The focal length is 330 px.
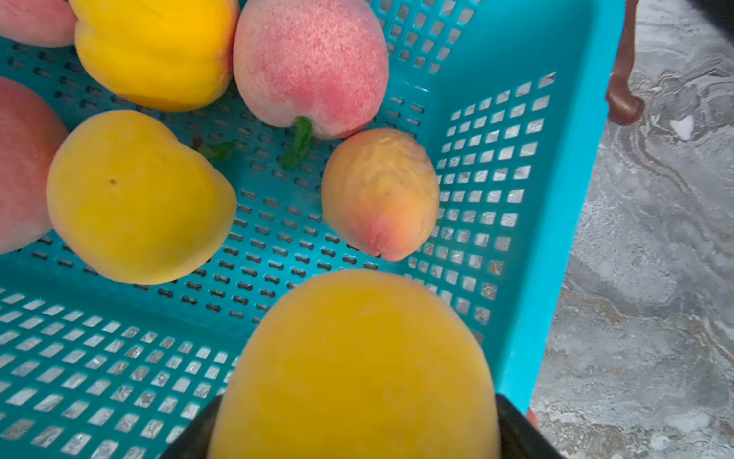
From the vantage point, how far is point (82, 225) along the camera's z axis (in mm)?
135

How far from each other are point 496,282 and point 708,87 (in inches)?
10.98

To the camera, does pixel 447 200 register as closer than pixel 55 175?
No

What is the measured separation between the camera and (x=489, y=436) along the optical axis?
3.00 inches

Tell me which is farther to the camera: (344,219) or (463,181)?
(463,181)

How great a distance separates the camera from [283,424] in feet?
0.221

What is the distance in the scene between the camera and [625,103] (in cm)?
23.5

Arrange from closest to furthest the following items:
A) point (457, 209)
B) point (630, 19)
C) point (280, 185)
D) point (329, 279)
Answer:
point (329, 279), point (457, 209), point (280, 185), point (630, 19)

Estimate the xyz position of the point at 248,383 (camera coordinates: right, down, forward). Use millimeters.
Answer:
(-27, 32, 73)

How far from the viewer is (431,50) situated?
202 mm

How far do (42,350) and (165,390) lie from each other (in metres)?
0.061

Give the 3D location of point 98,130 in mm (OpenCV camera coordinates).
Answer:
(-116, -40, 140)

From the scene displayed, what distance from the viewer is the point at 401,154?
0.552 ft

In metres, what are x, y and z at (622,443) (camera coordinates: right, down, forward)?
(0.196, 0.154, 0.256)

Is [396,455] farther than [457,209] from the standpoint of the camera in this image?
No

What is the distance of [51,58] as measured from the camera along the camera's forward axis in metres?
0.197

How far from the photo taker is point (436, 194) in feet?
0.580

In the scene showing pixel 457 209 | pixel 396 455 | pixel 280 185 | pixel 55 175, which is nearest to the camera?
pixel 396 455

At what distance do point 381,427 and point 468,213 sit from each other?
5.16 inches

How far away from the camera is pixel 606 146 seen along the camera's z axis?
0.252 metres

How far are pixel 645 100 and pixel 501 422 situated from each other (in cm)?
28.7

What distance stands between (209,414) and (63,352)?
0.429 feet

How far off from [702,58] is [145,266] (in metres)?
0.413
